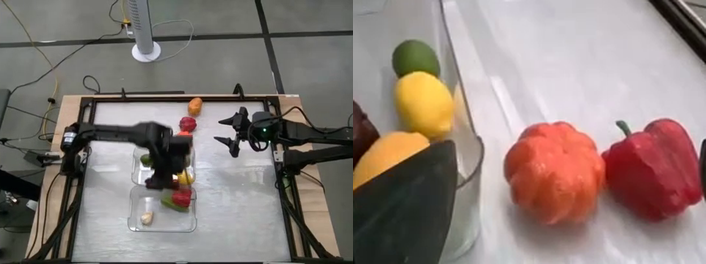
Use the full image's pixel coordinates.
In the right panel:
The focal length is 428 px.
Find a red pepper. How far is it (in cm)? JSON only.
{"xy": [654, 168], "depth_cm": 31.9}
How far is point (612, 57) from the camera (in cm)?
49.8
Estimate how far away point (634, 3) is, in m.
0.586
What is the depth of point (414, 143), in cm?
32.9
